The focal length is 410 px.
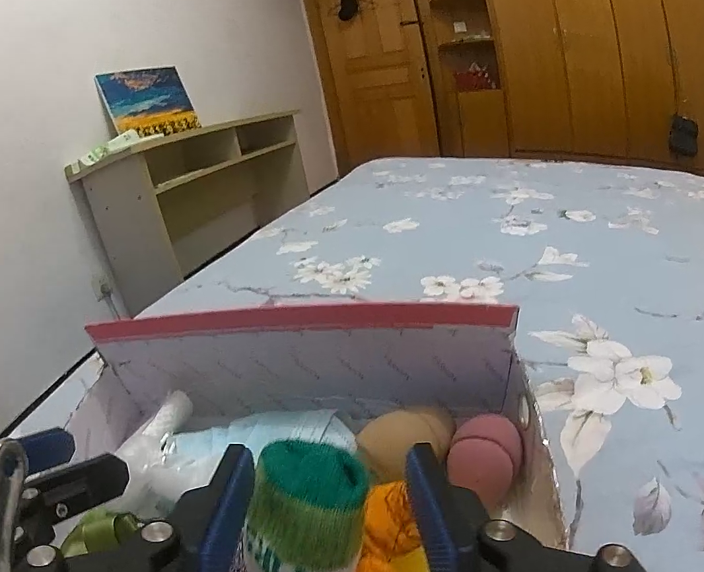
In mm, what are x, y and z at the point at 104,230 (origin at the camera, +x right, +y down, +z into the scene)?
(-908, -237, 1303)

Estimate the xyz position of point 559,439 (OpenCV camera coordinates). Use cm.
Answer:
(12.3, 8.5, 20.3)

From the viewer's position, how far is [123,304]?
4.747 feet

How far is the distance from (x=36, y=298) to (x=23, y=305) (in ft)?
0.192

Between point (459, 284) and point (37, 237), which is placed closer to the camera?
point (459, 284)

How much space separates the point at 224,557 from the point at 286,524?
1.24 inches

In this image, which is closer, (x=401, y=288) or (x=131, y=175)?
(x=401, y=288)

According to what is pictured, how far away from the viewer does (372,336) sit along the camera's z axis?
0.208 m

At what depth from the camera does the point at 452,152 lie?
9.797ft

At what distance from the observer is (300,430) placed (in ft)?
0.695

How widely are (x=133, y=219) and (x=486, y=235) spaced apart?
1.171m

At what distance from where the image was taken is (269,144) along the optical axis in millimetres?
2018

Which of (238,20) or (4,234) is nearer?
(4,234)

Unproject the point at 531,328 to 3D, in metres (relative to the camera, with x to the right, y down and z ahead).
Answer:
(0.149, 0.031, 0.312)

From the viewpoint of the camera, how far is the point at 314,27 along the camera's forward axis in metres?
2.918

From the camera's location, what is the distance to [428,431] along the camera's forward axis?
18.9cm

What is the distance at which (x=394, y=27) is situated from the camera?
8.870 ft

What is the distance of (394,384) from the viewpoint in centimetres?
22.7

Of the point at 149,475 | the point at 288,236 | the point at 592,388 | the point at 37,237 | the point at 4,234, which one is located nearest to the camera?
the point at 149,475

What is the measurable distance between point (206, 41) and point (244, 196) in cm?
94.7

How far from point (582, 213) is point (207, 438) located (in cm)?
65.9

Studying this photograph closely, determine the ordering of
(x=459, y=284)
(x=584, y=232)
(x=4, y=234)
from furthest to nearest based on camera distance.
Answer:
(x=4, y=234)
(x=584, y=232)
(x=459, y=284)

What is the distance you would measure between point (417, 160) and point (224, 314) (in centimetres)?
111.4
